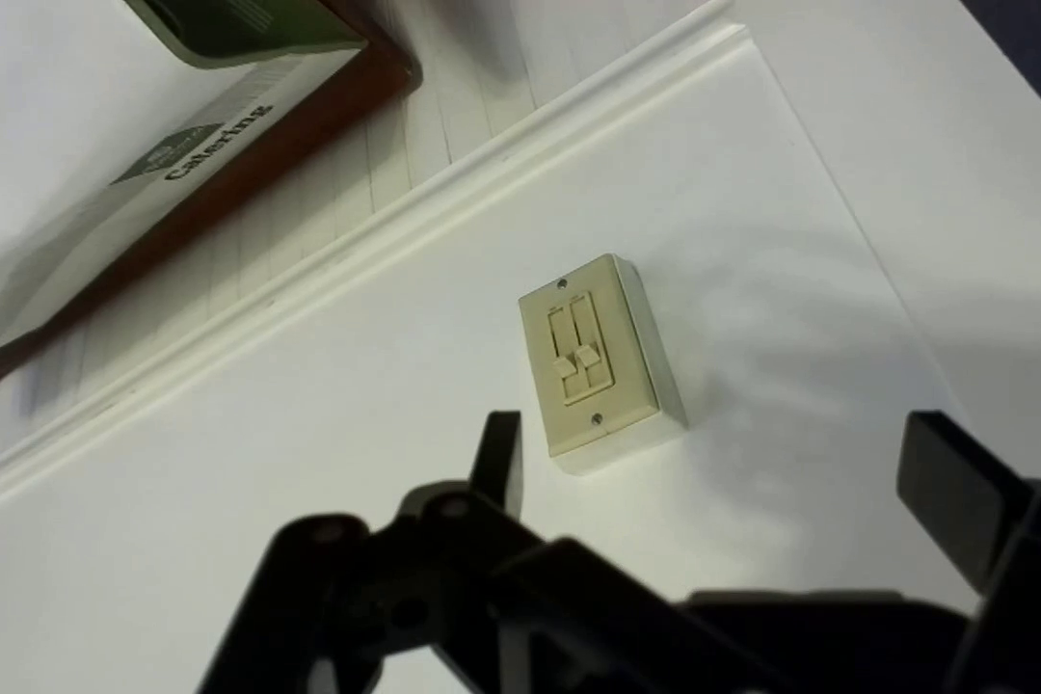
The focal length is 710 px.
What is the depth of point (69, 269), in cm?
63.0
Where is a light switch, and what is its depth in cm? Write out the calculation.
Position in the image: (604, 387)
Edge pixels: (564, 275), (624, 453)
Apparent size = √((624 - 564)² + (453 - 275)²) = 188 px
True size ≈ 11.8 cm
Depth = focal length · true size / apparent size = 710 · 11.8 / 188 = 44.6 cm
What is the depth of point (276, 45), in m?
0.48
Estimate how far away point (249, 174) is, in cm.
69.3
